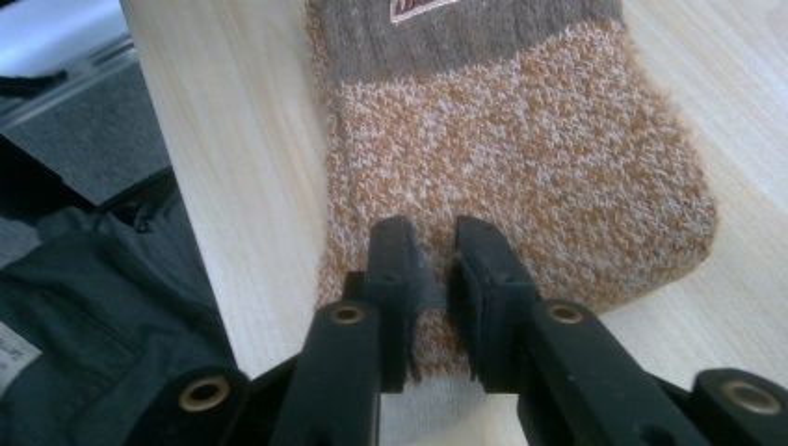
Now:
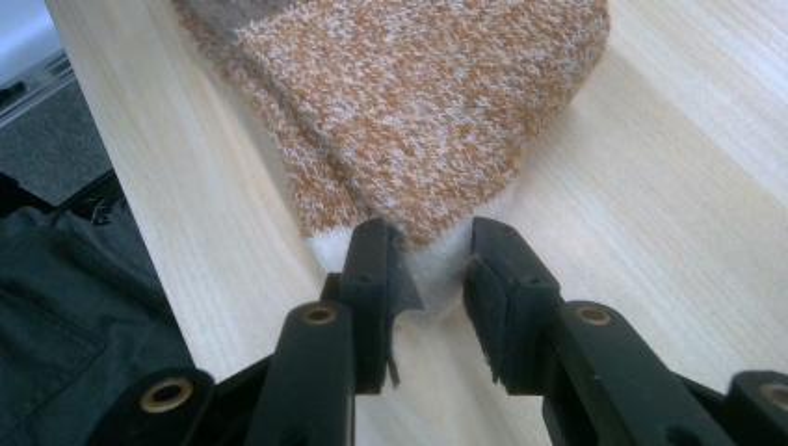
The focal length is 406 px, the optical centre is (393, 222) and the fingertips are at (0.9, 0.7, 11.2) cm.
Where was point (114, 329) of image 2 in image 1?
[153, 339]
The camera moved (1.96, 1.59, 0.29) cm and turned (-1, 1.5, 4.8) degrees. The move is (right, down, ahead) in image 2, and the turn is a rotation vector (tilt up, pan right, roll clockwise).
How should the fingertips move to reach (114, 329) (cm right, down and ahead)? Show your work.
In image 1: (153, 339)
Lens distortion: small
With the camera's turn undone = (153, 339) rotated by (1, -1.5, -4.8) degrees = (150, 353)
Disparity in x = 150 - 114 = 36 px
Pixels from centre = 150 - 393 = -243 px
Depth = (focal length · move right - pixels from centre · move ahead) / disparity = (406 · 1.96 - (-243) · 0.29) / 36 = (795.76 - (-70.47)) / 36 = 866.23 / 36 = 24.1 cm
Right of the camera ≈ -16.8 cm
Down from the camera ≈ 6.4 cm
From the fingertips = (right, down, depth) - fingertips = (-16.8, 6.4, 24.1) - (0.9, 0.7, 11.2) = (-17.7, 5.7, 12.9) cm
Between the fingers? no
